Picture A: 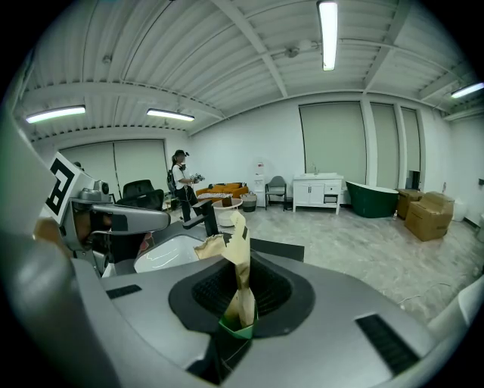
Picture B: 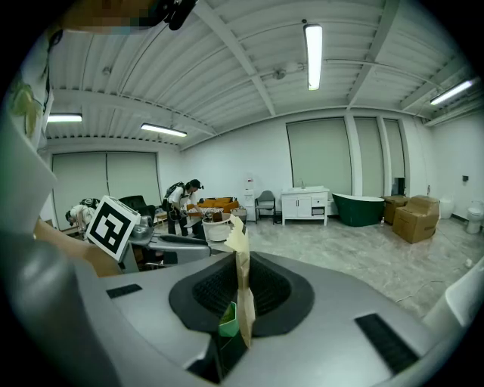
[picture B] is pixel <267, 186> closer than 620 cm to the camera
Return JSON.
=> {"value": true}
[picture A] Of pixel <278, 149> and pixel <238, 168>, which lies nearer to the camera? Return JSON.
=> {"value": "pixel <278, 149>"}
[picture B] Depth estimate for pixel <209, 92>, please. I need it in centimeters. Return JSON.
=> {"value_cm": 189}
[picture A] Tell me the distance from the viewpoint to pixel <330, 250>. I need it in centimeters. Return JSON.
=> {"value_cm": 128}
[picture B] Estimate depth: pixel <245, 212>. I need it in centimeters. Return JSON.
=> {"value_cm": 309}
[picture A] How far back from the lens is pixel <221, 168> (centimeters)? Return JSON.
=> {"value_cm": 407}
